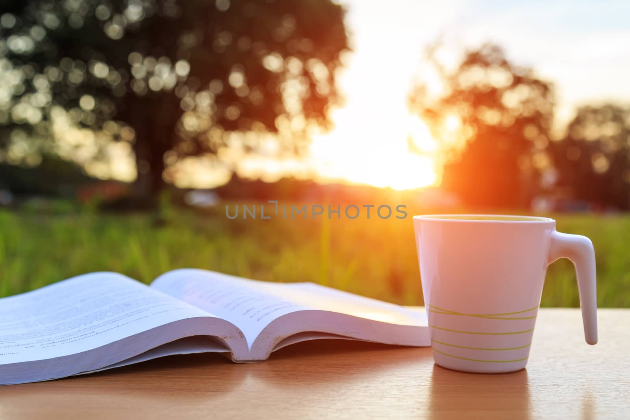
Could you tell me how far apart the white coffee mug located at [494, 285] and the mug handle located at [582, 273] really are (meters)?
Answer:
0.056 meters.
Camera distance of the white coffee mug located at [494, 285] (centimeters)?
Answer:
37.3 centimeters.
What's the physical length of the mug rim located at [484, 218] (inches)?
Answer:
3.6 inches.
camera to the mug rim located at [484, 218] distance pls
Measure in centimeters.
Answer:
43.9 centimeters.
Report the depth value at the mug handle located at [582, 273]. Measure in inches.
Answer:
15.1 inches.
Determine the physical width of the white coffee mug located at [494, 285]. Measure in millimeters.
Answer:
94 millimeters.
